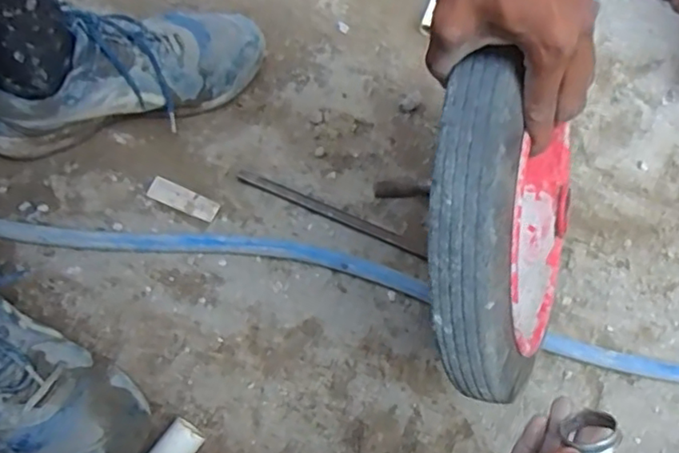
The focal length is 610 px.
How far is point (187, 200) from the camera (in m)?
0.615
